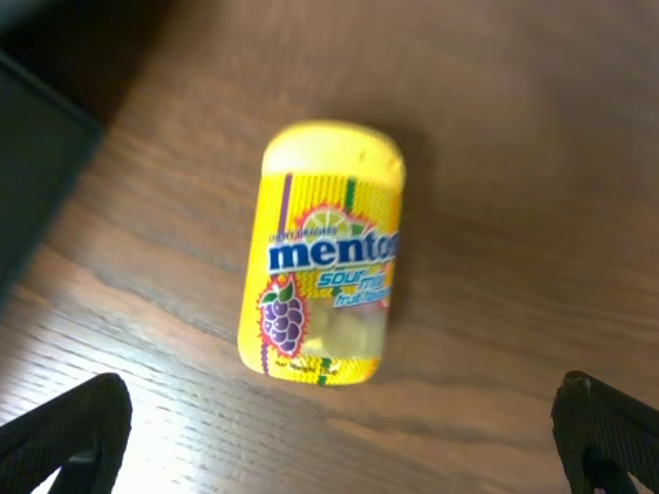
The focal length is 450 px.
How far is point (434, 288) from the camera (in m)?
0.213
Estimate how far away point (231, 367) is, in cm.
20.6
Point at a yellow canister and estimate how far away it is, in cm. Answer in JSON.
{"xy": [313, 324], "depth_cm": 15.2}
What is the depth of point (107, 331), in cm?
20.5
